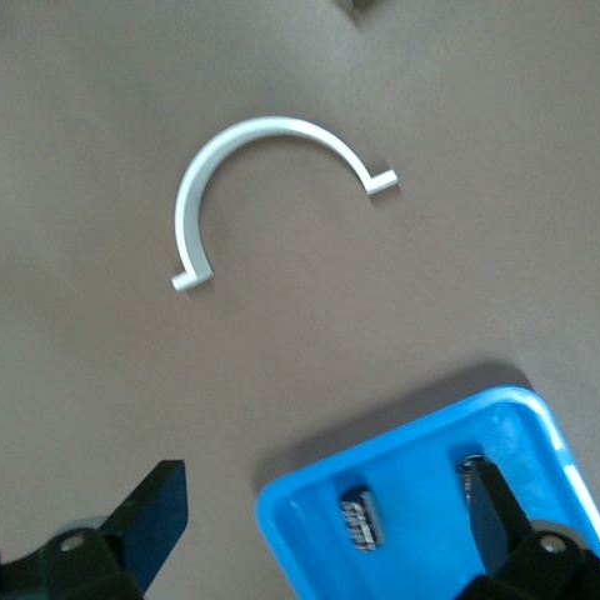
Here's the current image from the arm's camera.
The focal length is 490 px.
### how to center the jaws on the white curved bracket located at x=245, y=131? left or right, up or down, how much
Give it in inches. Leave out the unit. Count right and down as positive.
(-3.0, -6.9)

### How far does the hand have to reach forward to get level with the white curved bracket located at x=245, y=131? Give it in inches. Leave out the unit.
8.7

